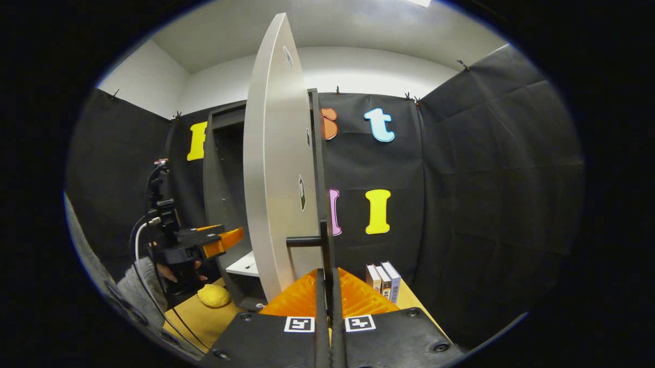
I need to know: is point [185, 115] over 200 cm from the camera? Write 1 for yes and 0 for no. 0
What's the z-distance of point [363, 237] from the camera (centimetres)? 101.9 cm
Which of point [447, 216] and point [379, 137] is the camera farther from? point [379, 137]
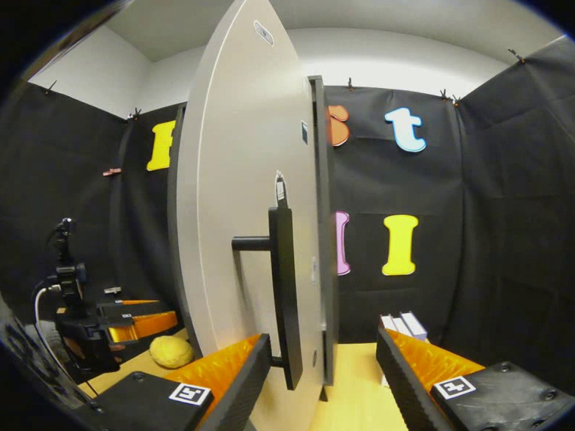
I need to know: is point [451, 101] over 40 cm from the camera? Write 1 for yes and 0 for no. 1
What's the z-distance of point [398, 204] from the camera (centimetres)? 94.6 cm
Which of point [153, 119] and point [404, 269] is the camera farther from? point [153, 119]
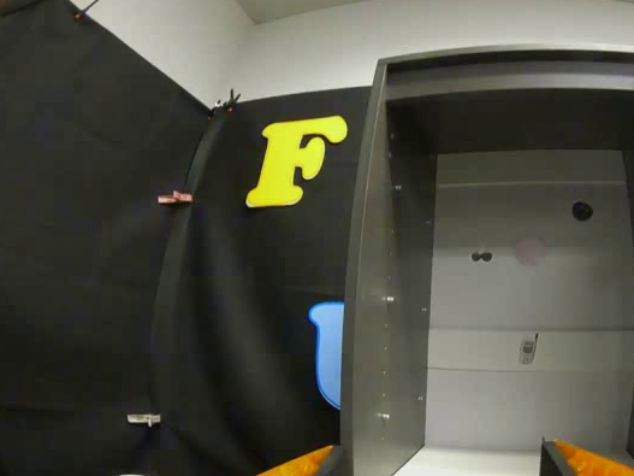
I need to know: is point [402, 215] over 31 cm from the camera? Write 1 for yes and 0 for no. 1
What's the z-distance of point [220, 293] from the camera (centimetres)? 102.4 cm
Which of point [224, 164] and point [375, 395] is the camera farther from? point [224, 164]
